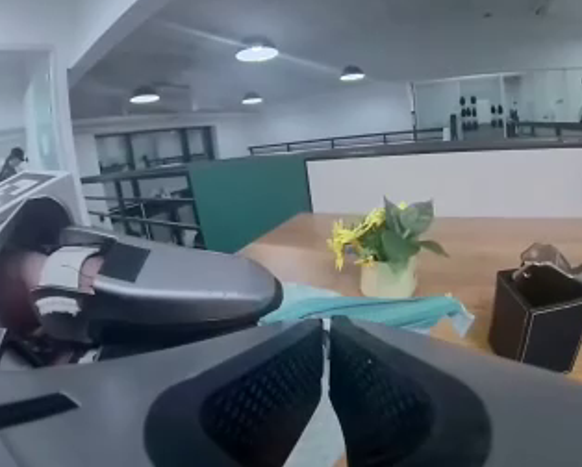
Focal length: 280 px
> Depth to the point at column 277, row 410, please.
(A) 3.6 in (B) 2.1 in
A
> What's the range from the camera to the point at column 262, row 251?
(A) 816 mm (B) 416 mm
A
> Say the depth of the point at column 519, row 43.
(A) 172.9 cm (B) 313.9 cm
B
